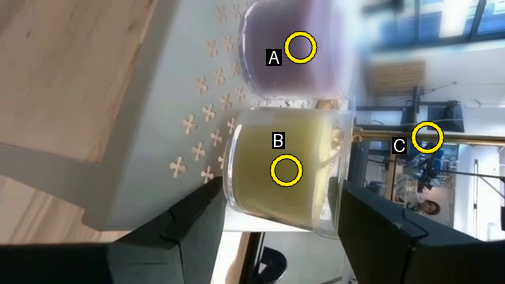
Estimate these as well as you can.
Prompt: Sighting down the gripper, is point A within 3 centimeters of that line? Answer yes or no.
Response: No.

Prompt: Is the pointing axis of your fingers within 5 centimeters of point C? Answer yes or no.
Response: No.

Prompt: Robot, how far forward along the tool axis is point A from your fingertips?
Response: 1.3 centimeters.

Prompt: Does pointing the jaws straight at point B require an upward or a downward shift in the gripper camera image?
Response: Up.

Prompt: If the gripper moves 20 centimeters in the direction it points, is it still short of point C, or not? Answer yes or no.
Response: No.

